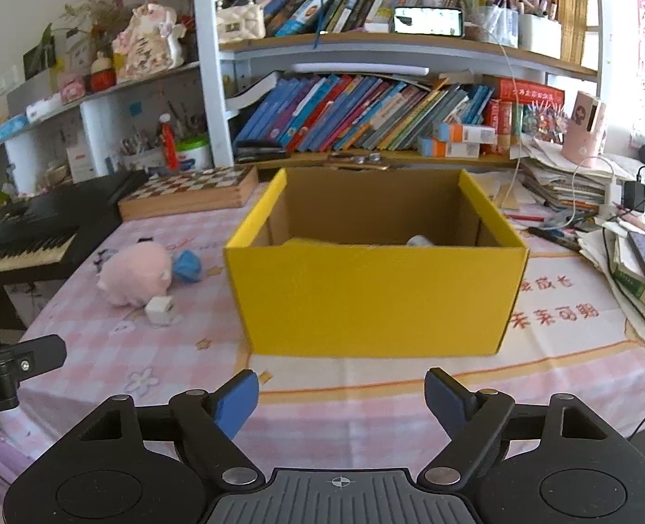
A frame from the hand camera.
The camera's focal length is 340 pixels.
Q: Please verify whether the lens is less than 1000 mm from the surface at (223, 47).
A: Yes
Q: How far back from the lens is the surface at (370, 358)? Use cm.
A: About 30.5 cm
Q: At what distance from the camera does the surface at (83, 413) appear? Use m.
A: About 0.282 m
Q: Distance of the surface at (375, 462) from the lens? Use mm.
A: About 287 mm
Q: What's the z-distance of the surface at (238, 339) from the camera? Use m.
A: About 0.340 m
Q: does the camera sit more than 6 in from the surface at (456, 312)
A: Yes
